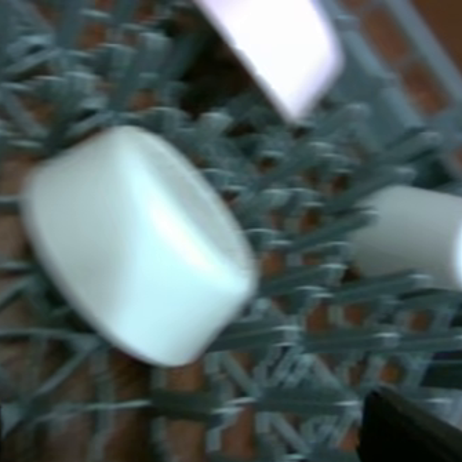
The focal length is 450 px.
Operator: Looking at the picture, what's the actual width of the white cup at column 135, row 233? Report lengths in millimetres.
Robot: 107 mm
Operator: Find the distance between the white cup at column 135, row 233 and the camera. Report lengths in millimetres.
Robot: 180 mm
